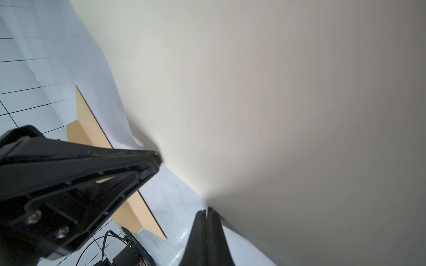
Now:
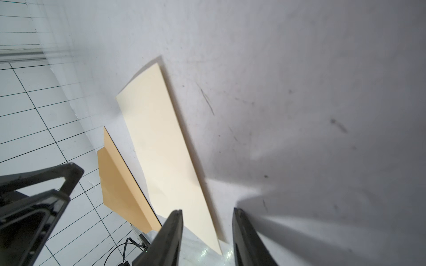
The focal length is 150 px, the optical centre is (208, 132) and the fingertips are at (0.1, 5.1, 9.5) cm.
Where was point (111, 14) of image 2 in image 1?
out of view
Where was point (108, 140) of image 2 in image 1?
[83, 108]
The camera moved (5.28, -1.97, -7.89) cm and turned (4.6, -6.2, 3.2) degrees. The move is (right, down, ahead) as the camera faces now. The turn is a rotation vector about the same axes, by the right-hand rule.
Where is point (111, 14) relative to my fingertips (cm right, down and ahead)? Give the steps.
Match in image 1: out of view, so can't triangulate
Depth ~ 10.7 cm
Right of the camera ~ -7.0 cm
Down from the camera ~ -7.9 cm
From the fingertips = (right, down, depth) - fingertips = (-7.0, -7.9, 10.7) - (0.1, 5.1, 9.5) = (-7.1, -13.0, 1.2) cm
If I closed now, would that point be between the fingertips? no
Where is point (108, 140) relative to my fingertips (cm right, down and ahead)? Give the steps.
Match in image 1: (83, 108)
Lens distortion: small
With the camera's turn undone = (83, 108) rotated by (-4.6, 6.2, -3.2) degrees = (108, 128)
Shift in y = 128 - 140 = -12 px
Pixels from centre = 128 - 132 = -4 px
Depth = (focal length * move down - pixels from centre * move ahead) / shift = (150 * (-1.97) - (-4) * (-7.89)) / (-12) = (-295.5 - 31.56) / (-12) = -327.06 / (-12) = 27.3 cm
Right of the camera = (x - centre x) * depth / focal length = (108 - 208) * 27.3 / 150 = -18.2 cm
Down from the camera = (y - centre y) * depth / focal length = (140 - 132) * 27.3 / 150 = 1.5 cm
From the fingertips = (right, down, depth) - fingertips = (-18.2, 1.5, 27.3) - (0.1, 5.1, 9.5) = (-18.3, -3.6, 17.8) cm
If I closed now, would that point be between the fingertips? no
